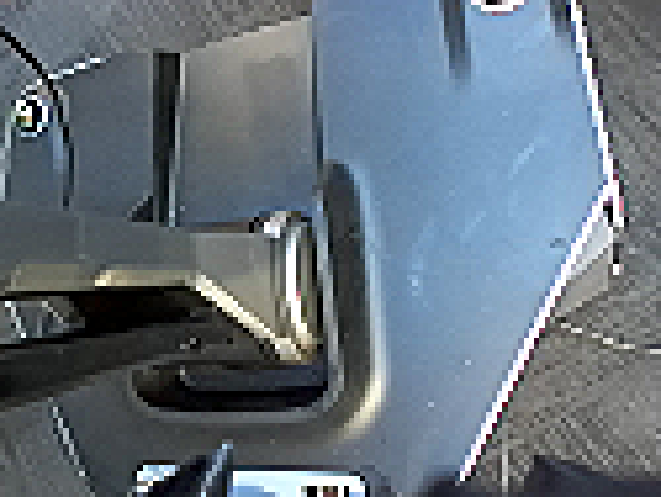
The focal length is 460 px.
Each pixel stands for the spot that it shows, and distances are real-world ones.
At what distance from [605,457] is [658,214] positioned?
12.75 inches

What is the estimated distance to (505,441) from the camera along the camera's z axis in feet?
2.138

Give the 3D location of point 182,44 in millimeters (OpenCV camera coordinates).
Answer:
(-264, -362, 806)

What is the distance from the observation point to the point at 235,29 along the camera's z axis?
781mm

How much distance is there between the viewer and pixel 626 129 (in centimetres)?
64.1

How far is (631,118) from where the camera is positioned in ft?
2.100

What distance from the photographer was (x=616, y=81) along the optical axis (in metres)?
0.648

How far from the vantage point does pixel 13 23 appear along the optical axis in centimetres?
91.0

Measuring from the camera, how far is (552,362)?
0.645m

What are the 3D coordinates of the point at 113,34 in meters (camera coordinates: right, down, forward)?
(-0.406, -0.402, 0.839)

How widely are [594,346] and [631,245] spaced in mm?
140

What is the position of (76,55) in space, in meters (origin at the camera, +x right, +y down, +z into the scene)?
(-0.493, -0.375, 0.864)

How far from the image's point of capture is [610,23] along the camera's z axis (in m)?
0.657

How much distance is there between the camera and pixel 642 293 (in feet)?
2.046

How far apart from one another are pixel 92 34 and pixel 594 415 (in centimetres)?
104.2

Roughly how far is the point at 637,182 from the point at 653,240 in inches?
3.10
